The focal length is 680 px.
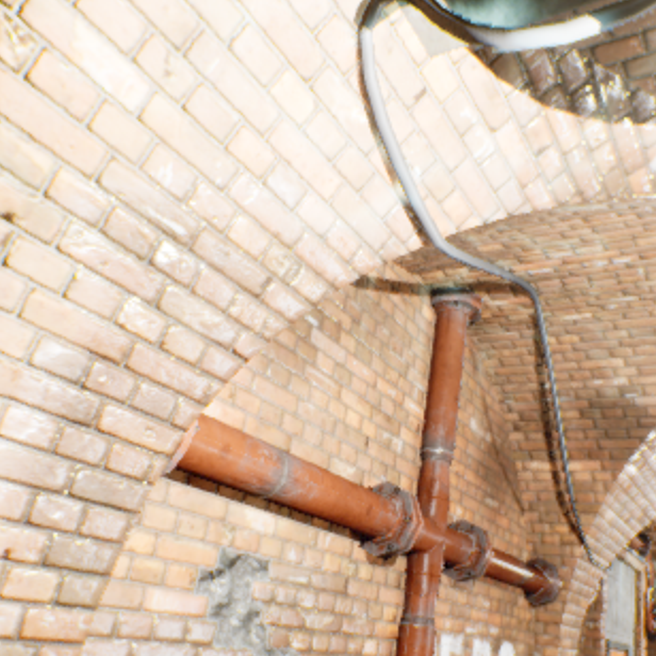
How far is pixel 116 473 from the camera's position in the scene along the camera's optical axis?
6.38ft

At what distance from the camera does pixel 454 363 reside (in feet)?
13.6

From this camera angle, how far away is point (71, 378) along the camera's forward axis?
1.83 metres

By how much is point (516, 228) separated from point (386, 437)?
1302 mm

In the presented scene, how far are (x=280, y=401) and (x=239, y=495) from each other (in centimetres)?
47

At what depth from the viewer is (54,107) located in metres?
1.65

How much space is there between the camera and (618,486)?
5.06m

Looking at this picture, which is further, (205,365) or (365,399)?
(365,399)

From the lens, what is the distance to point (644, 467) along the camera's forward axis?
511 cm

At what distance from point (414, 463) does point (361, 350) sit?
0.84 m

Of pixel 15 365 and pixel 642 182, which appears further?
pixel 642 182

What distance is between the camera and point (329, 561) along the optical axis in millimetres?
3169

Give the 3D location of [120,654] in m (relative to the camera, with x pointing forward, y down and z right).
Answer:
(2.19, 1.08, -0.68)

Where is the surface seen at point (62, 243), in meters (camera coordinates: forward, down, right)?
(1.75, -0.19, -0.63)

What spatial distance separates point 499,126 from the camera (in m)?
2.36

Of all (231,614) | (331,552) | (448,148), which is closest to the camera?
(448,148)

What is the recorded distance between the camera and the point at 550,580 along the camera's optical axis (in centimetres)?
519

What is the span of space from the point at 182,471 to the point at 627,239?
2.49 m

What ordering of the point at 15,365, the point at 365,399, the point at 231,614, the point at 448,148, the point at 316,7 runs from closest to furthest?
the point at 15,365 → the point at 316,7 → the point at 448,148 → the point at 231,614 → the point at 365,399

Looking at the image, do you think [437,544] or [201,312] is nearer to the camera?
[201,312]

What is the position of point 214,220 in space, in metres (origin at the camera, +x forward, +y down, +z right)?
(2.00, -0.29, -0.31)

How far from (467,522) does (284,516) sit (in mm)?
1692

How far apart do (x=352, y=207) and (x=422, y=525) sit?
1827mm
